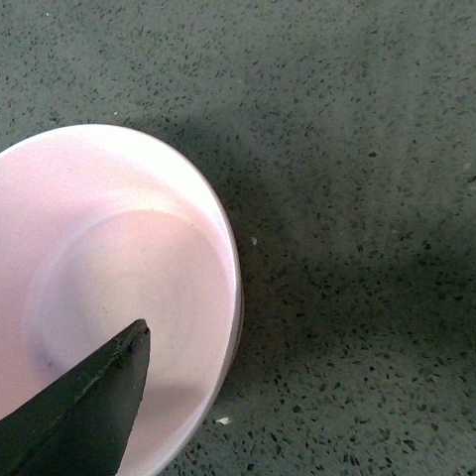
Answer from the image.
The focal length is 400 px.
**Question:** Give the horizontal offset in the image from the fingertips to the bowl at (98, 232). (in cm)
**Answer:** left 8.4 centimetres

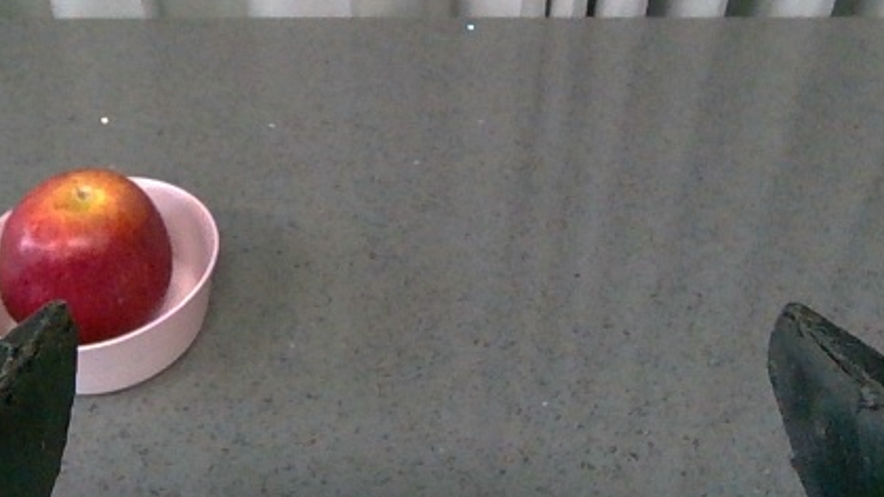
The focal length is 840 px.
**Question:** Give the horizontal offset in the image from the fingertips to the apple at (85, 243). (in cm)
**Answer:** left 12.6 centimetres

